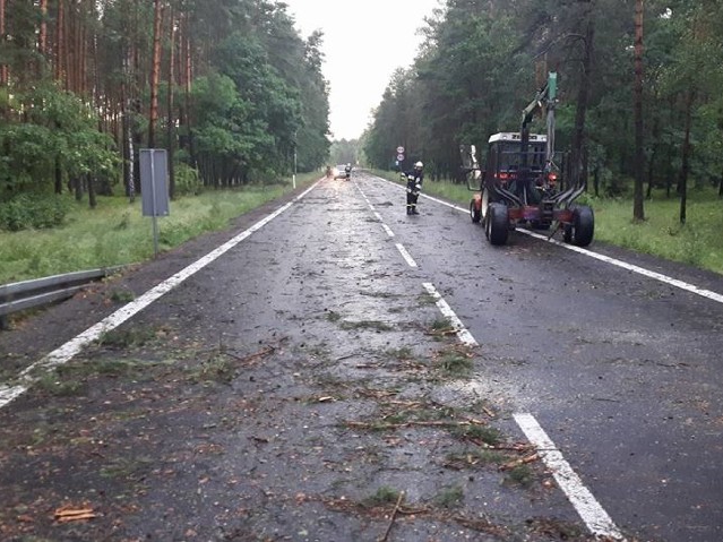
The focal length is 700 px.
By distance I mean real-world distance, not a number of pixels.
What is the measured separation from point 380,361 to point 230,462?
250 cm

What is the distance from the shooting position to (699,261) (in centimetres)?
1359

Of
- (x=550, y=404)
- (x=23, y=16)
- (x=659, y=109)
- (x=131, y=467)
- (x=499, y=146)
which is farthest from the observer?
(x=659, y=109)

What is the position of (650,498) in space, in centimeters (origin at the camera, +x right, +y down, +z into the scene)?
(157, 124, 381)

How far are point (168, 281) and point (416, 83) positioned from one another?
6677cm

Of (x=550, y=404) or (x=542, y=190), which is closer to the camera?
(x=550, y=404)

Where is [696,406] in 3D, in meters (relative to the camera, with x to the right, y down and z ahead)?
(2.55, 1.03, 5.31)

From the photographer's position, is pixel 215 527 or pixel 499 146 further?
pixel 499 146

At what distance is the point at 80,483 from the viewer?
4.03 m

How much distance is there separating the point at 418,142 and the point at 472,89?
2995 centimetres

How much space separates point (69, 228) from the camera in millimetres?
24517

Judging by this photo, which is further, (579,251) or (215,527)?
(579,251)

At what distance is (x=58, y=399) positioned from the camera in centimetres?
551

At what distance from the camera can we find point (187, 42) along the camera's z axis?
143ft

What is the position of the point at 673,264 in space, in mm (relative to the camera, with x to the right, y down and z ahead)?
(5953, -129, 13333)

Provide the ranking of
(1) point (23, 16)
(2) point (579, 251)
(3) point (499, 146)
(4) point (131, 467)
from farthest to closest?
(1) point (23, 16), (3) point (499, 146), (2) point (579, 251), (4) point (131, 467)

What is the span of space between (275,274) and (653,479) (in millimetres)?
8541

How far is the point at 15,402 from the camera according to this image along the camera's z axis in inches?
214

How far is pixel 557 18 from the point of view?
102 ft

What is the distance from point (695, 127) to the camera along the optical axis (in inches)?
1445

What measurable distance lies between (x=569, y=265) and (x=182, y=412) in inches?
376

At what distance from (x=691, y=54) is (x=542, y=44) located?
7.82m

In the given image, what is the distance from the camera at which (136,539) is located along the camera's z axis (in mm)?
3404
